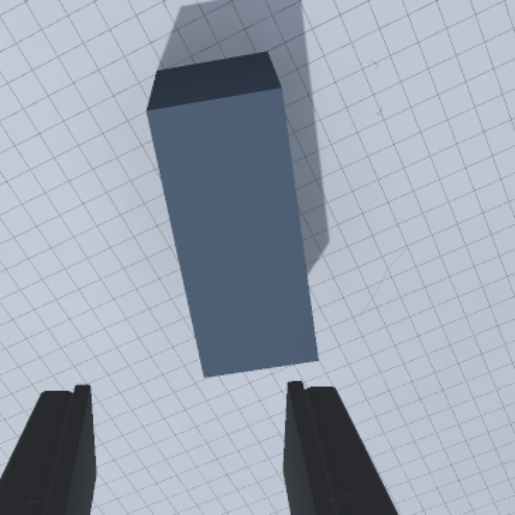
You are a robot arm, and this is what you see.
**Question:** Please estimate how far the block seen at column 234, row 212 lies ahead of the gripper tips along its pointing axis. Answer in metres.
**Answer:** ~0.088 m

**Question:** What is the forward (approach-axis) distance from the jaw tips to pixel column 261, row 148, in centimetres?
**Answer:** ~8.7 cm

